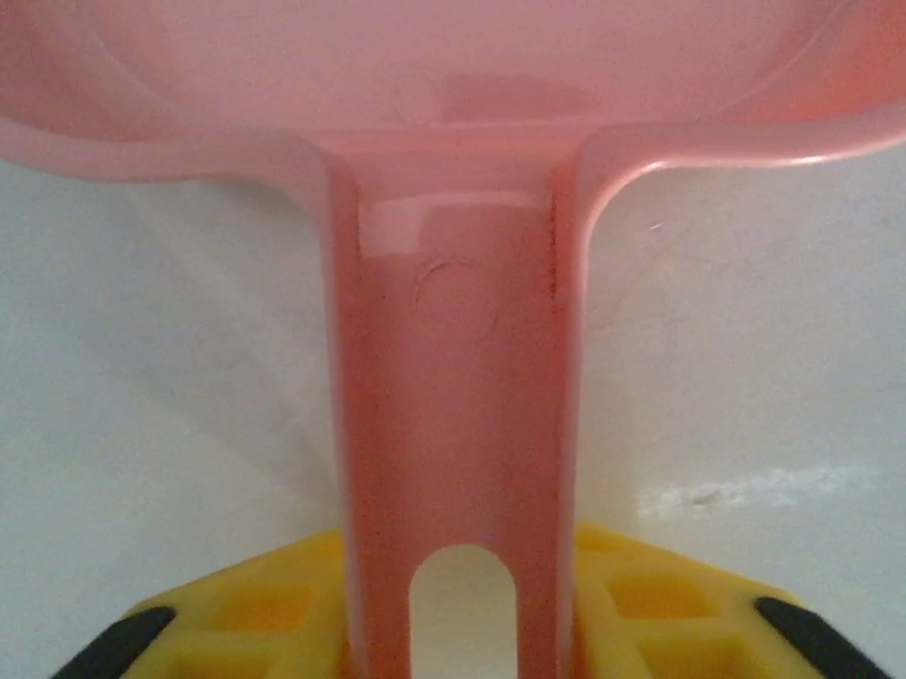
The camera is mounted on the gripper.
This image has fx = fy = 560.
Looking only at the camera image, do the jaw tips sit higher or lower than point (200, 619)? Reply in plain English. The jaw tips are higher in the camera image.
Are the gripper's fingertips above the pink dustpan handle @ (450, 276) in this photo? No.
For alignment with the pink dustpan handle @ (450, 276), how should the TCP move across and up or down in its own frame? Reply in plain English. That's 0.2 centimetres to the left and 5.1 centimetres up.
